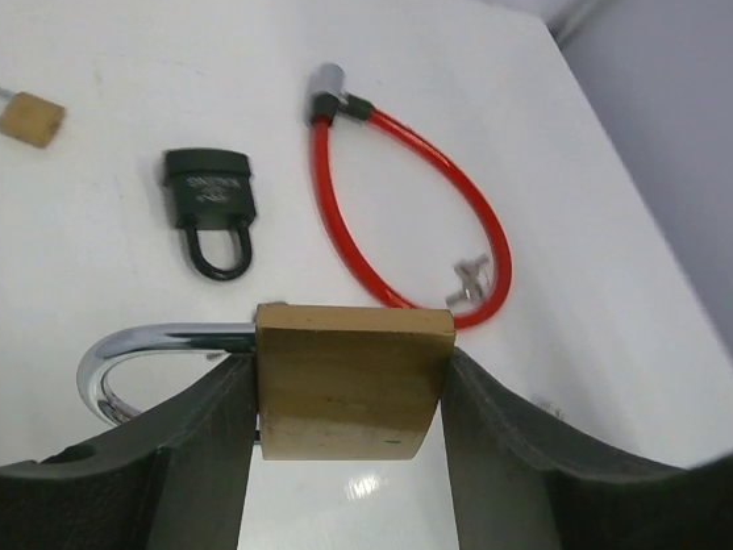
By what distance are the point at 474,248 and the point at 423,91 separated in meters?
0.178

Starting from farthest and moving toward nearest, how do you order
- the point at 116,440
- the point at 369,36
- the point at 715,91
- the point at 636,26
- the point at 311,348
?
the point at 636,26 → the point at 715,91 → the point at 369,36 → the point at 311,348 → the point at 116,440

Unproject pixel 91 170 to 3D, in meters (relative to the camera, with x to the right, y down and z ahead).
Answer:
(-0.172, -0.065, 0.319)

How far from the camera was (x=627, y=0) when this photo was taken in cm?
67.5

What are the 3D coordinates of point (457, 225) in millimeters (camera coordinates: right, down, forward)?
(79, -43, 453)

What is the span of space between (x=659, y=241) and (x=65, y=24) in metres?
0.625

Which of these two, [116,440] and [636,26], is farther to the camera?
[636,26]

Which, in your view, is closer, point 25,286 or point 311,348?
point 311,348

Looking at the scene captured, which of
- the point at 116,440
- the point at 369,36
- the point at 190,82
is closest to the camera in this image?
the point at 116,440

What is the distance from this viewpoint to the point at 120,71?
363mm

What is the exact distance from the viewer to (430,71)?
21.31 inches

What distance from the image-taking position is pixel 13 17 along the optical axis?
13.51 inches

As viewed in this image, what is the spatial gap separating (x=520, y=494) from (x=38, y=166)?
0.332 meters

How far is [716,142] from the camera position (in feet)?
1.974

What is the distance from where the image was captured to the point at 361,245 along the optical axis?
39.3cm

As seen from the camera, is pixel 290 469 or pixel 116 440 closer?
pixel 116 440

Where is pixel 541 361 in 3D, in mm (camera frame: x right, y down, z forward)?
(146, 72, 426)

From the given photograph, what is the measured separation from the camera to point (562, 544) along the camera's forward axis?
0.060 m

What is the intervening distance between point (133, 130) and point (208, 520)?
31.7 cm

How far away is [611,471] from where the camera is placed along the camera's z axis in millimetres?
64

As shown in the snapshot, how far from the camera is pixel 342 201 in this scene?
40.4 centimetres

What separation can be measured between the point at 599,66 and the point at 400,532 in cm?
67.2

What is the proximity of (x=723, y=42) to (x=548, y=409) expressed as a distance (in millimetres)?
490
